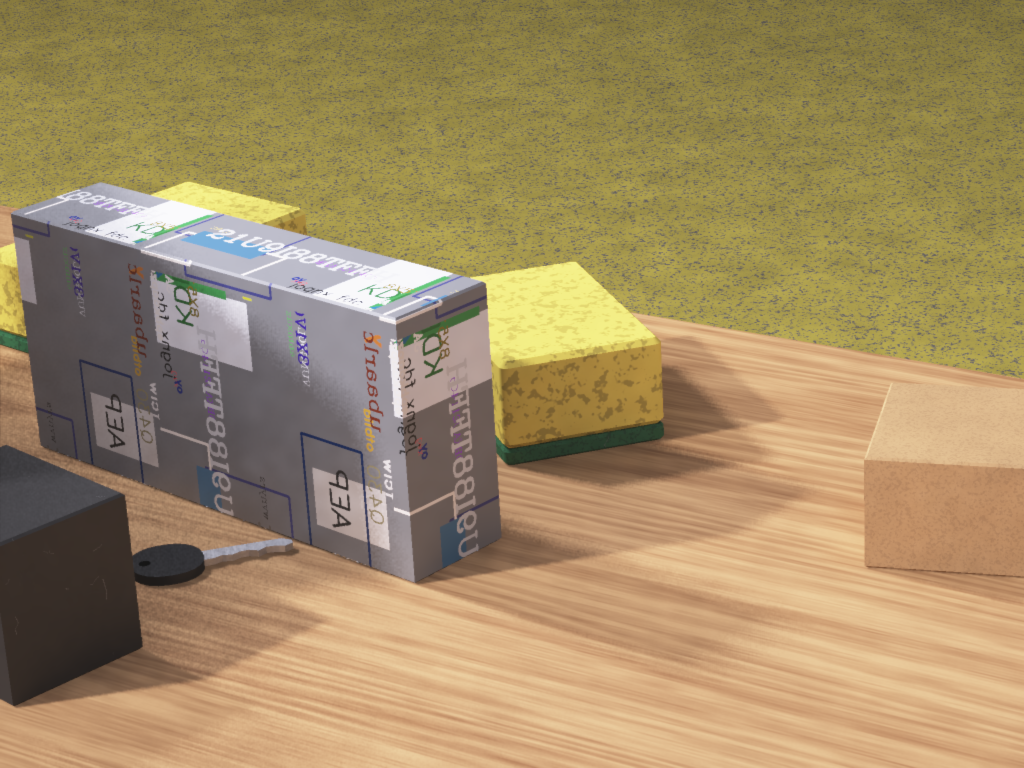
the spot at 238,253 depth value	873 millimeters
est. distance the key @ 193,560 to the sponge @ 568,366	150 millimeters
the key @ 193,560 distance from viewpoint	858 millimeters
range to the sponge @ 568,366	917 millimeters
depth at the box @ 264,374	860 millimeters
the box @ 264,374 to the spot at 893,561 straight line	210 millimeters
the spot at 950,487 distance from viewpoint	817 millimeters
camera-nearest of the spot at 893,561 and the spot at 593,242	the spot at 893,561
